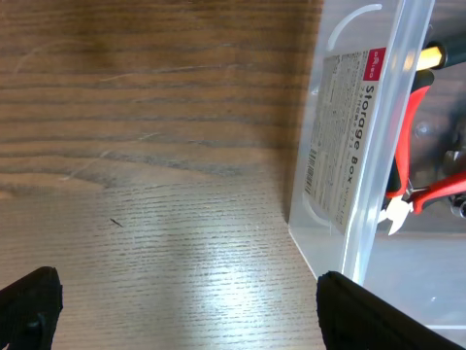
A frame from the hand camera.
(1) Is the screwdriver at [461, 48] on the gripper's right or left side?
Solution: Hmm, right.
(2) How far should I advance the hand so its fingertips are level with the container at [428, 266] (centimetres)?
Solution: 12.0 centimetres more.
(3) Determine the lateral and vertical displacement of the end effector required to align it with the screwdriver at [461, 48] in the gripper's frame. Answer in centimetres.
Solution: Move the gripper 15.9 centimetres to the right and 5.9 centimetres up.
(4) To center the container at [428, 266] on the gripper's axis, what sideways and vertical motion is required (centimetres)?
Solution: The alignment correction needed for the container at [428, 266] in the gripper's frame is 19.0 centimetres to the right and 10.2 centimetres down.
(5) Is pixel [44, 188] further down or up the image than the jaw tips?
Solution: Pixel [44, 188] is further up in the image.
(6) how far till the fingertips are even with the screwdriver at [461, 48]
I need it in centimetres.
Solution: 12.6 centimetres in the pointing direction.
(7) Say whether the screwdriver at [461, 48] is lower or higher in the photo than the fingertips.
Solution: In the photo, the screwdriver at [461, 48] appears higher than the fingertips.
